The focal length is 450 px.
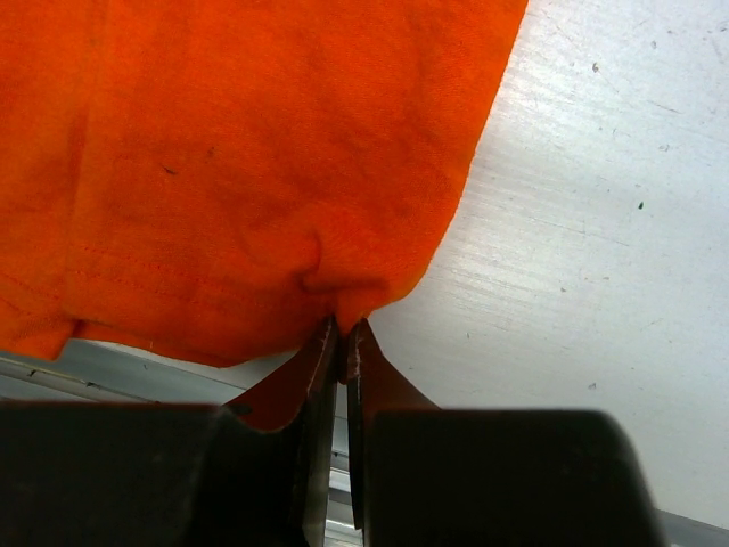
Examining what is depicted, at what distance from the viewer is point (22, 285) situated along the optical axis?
0.462 feet

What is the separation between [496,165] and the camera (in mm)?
134

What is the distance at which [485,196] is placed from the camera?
13.7 centimetres

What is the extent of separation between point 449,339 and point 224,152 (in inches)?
3.65

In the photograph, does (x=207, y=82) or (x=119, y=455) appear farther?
(x=207, y=82)

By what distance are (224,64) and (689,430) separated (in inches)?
7.74

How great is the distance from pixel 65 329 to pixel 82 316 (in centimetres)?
1.1

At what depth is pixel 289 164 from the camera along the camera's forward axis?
0.13 metres

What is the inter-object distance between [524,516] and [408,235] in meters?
0.11

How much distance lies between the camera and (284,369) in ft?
0.33

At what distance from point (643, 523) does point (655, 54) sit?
0.451 feet

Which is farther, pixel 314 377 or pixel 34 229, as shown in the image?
pixel 34 229

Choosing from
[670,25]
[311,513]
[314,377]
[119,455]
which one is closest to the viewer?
[119,455]

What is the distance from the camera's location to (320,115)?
5.02 inches

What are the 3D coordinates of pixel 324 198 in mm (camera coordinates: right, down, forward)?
(-12, -24, 133)

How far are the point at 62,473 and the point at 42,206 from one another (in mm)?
136

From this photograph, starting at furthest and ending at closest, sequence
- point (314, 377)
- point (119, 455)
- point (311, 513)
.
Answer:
point (314, 377), point (311, 513), point (119, 455)

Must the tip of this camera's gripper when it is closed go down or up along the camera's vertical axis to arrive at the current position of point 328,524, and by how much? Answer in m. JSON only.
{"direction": "down", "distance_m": 0.027}

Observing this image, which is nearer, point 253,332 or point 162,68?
point 162,68

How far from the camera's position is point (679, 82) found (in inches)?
4.92

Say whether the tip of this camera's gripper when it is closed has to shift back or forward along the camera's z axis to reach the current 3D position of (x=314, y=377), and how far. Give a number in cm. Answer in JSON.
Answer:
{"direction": "back", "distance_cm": 5.5}

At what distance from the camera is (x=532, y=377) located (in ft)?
0.51

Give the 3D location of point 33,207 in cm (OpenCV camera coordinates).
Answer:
(-10.3, -2.2, 13.7)

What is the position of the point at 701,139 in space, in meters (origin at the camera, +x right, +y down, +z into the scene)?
(0.099, -0.041, 0.129)

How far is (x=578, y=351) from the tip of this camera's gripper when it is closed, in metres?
0.08

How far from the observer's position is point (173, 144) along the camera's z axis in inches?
5.08

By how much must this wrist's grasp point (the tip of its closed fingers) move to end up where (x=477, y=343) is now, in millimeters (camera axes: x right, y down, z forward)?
(45, 5, 2)
